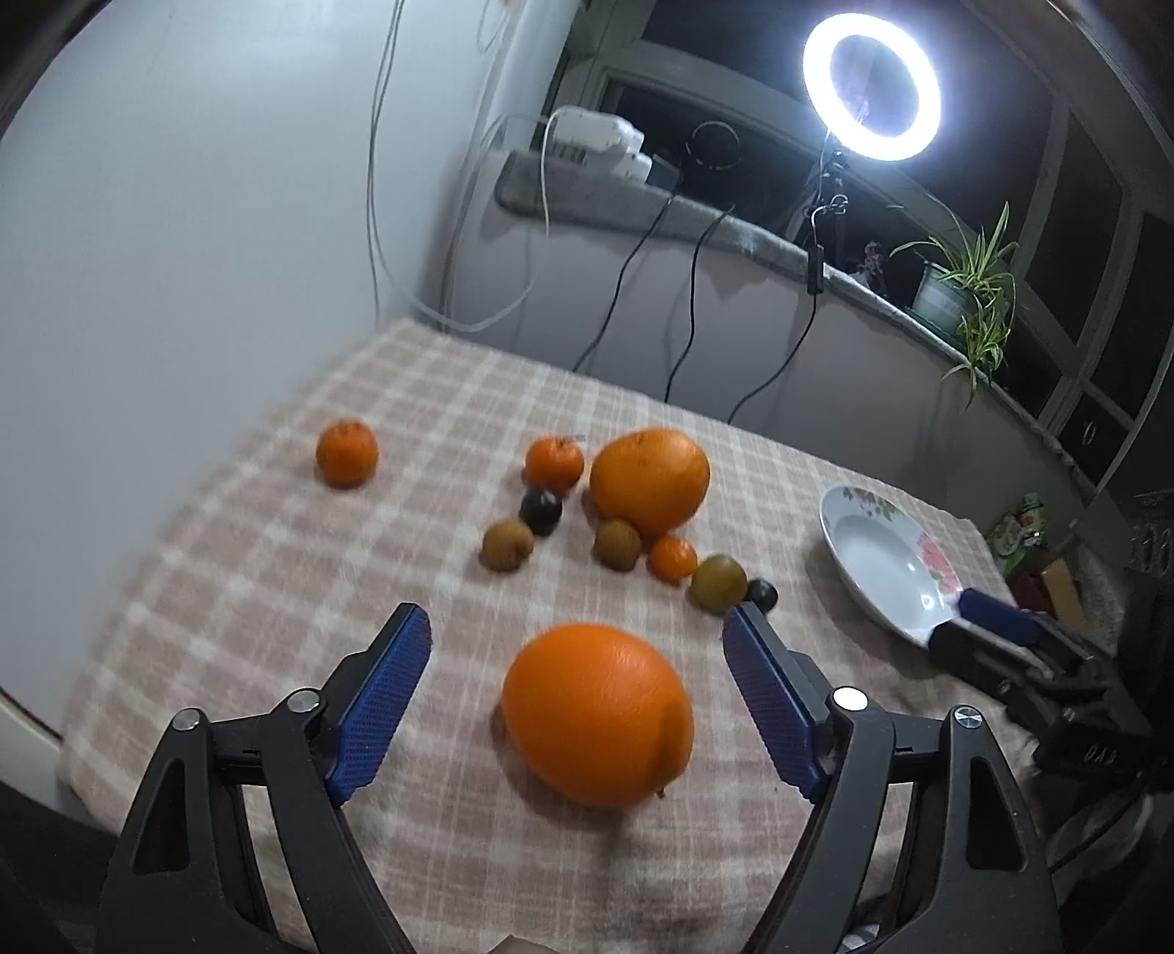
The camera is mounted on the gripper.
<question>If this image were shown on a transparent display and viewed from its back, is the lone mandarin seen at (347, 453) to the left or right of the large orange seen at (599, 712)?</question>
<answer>Right</answer>
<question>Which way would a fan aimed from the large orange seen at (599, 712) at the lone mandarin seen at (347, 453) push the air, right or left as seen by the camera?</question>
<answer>Left</answer>
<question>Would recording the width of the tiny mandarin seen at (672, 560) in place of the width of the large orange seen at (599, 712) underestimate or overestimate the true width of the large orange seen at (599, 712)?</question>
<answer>Underestimate</answer>
